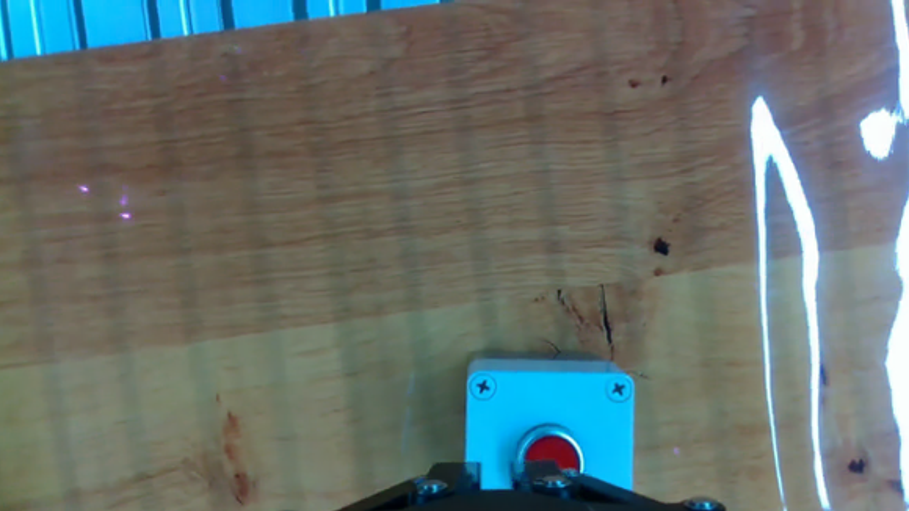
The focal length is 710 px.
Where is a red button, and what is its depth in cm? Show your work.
Position in the image: (552, 447)
Endpoints: (530, 445), (579, 457)
Apparent size = √((579 − 530)² + (457 − 445)²) = 50 px
Actual size ≈ 2.1 cm
Distance = focal length × actual size / apparent size = 710 × 2.1 / 50 = 29.8 cm
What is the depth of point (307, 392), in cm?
39.3
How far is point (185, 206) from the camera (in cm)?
38.8
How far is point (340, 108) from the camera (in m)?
0.389
